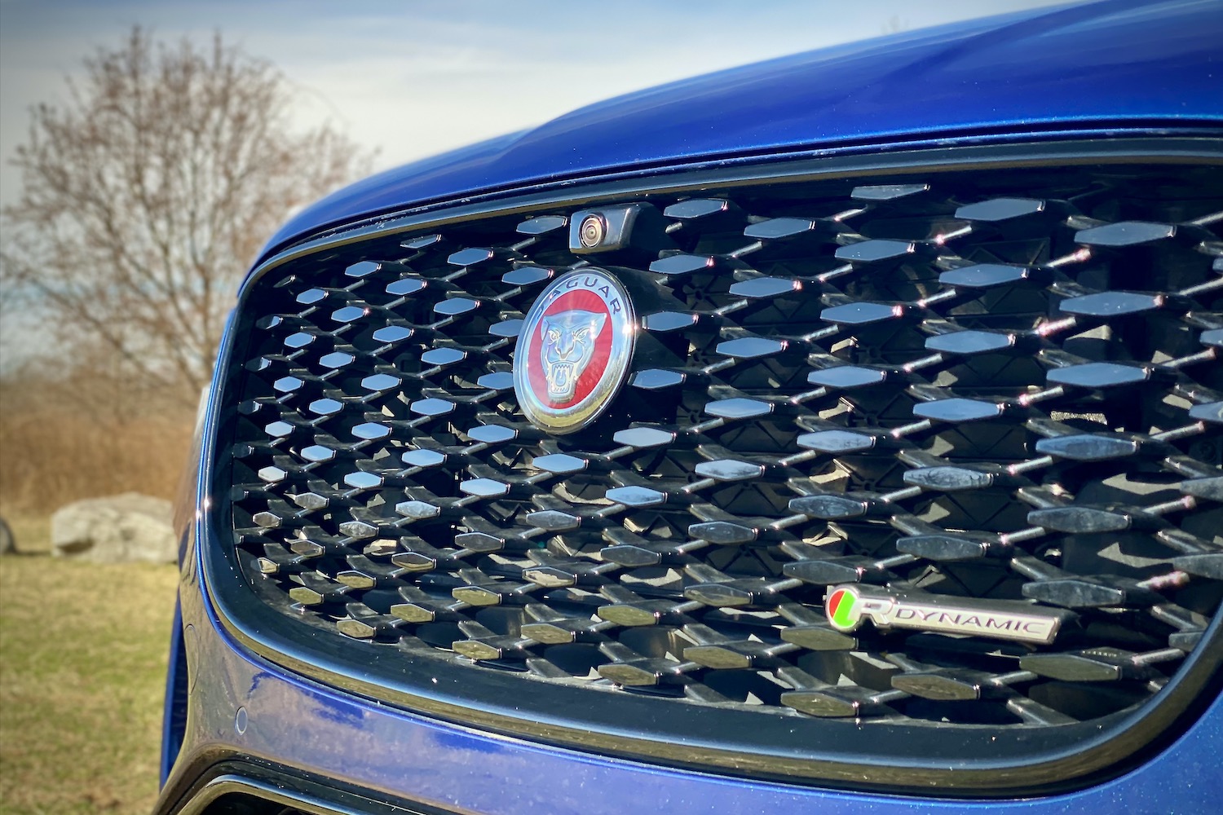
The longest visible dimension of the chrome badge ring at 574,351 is 90 mm.
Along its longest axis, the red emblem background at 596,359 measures 66 mm.
